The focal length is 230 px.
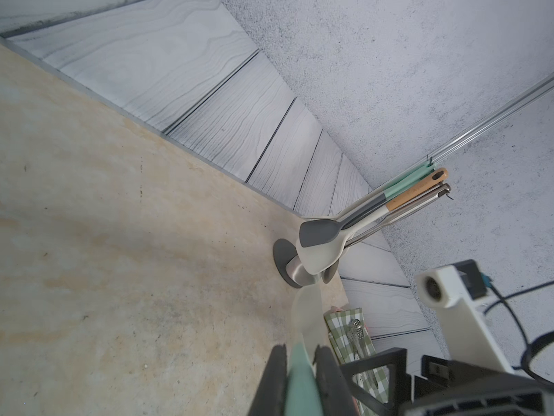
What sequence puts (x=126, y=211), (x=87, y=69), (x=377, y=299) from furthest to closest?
(x=377, y=299)
(x=87, y=69)
(x=126, y=211)

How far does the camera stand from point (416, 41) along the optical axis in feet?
1.650

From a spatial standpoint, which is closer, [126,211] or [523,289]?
[126,211]

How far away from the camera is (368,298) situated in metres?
0.796

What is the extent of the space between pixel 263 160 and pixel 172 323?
0.430m

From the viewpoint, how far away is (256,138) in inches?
23.23

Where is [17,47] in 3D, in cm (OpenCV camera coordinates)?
(-35.4, -20.5, 36.2)

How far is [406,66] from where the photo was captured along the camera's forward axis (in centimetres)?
54.1

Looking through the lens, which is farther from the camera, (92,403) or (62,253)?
(62,253)

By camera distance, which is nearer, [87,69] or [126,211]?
[126,211]

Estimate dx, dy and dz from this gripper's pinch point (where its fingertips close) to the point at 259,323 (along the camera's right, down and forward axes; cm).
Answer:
(-4.0, 15.2, 34.7)

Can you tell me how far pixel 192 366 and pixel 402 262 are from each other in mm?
709

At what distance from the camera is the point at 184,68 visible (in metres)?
0.441

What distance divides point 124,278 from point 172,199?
157 mm

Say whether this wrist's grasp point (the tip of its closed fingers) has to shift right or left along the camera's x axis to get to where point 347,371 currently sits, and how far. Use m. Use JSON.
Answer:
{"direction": "right", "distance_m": 0.053}

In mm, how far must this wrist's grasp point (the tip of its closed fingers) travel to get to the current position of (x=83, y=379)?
263

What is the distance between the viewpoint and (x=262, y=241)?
58.8cm

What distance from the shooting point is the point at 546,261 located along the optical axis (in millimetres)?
539

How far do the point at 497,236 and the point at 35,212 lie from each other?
96.9cm

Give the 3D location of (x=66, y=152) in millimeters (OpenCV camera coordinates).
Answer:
(-280, -69, 340)

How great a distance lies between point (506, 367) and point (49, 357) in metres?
0.381

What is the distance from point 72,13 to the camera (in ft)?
1.164

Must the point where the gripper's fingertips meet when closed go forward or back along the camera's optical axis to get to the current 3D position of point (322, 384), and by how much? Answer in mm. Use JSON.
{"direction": "back", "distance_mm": 24}

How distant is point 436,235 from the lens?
71.8cm

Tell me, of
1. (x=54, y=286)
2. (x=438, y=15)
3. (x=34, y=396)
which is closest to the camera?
(x=34, y=396)

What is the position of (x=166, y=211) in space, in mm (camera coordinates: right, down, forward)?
(-186, 7, 411)

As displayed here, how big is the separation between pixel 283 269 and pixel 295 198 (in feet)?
0.910
